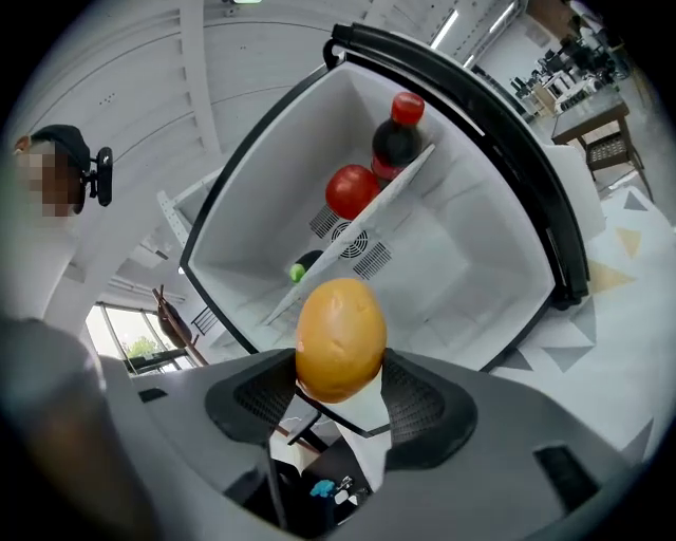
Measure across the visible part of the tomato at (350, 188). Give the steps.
Real size ≈ 7.8 cm
Edge pixels: (330, 209), (370, 169)
Size in pixels = √((370 − 330)² + (209 − 169)²) = 57 px
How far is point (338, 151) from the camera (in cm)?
28.3
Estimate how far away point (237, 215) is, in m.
0.22
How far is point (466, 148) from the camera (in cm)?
12.2
